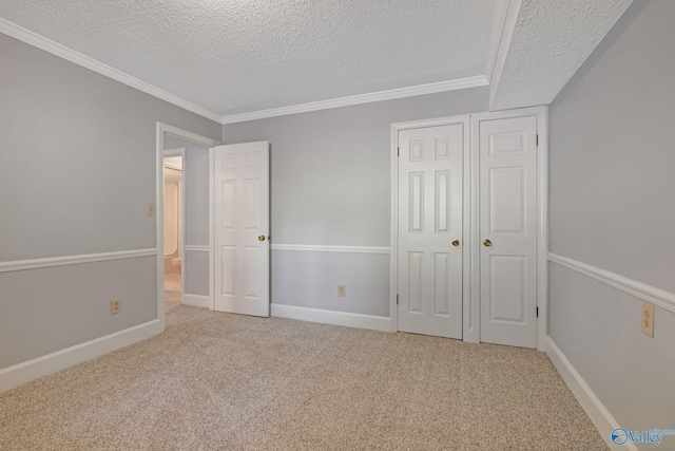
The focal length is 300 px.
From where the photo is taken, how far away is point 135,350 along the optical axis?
2.54 m

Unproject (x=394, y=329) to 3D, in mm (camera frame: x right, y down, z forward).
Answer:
(562, 1010, 2928)

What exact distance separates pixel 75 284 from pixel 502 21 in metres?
3.39

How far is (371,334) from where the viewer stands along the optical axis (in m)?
2.90

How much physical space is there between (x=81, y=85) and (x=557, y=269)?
3.90 meters

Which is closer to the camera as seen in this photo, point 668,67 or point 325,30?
point 668,67

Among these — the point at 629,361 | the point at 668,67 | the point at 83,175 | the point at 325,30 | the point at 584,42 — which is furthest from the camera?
the point at 83,175

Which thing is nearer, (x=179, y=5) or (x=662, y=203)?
(x=662, y=203)

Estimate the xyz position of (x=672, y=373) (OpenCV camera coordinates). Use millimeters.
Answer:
(1187, 523, 1062)

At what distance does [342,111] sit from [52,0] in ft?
7.21

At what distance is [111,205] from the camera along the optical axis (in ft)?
8.24

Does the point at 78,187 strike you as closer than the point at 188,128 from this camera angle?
Yes

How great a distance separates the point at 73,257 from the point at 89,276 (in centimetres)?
20

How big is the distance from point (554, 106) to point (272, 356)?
298cm

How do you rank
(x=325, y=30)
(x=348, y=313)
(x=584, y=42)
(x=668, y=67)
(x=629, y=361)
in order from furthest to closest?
(x=348, y=313) → (x=325, y=30) → (x=584, y=42) → (x=629, y=361) → (x=668, y=67)

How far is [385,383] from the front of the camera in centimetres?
200

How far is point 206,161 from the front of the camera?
3.87 meters

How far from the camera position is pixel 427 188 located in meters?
2.80

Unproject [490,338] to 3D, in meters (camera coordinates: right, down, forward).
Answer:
(1.36, 1.00, 2.66)

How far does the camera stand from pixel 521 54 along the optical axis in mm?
1741

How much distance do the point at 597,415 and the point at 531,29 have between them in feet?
6.58

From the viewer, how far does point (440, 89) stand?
2758mm

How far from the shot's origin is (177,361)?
2330mm
